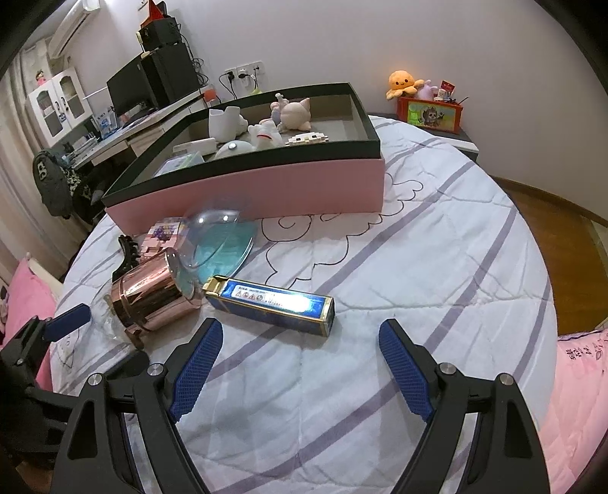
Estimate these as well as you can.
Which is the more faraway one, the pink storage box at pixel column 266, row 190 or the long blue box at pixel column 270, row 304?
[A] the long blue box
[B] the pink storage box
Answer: B
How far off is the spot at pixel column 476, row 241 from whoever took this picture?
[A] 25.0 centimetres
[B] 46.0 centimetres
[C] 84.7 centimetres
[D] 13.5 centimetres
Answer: D
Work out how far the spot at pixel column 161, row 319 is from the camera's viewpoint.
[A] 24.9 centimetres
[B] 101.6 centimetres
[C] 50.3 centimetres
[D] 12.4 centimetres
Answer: D
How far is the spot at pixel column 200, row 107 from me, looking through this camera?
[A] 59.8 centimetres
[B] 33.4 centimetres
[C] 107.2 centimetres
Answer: C
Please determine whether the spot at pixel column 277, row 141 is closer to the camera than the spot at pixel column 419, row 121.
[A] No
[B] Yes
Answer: B
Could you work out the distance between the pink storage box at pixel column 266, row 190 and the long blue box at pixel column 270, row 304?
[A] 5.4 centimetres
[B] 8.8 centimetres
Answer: B
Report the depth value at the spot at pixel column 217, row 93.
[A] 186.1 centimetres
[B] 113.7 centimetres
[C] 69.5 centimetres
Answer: B
